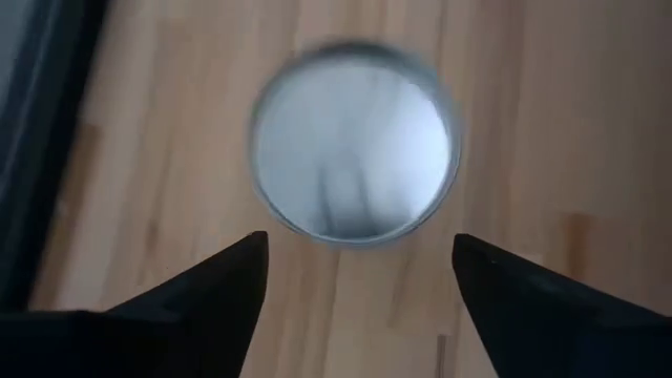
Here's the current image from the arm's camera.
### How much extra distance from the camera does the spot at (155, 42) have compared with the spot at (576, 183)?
0.038 m, approximately.

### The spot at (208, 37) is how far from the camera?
Depth: 0.227 m.

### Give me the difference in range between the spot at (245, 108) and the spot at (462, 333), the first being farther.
Just about 0.032 m.

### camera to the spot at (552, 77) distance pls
I'd say 0.203 m.

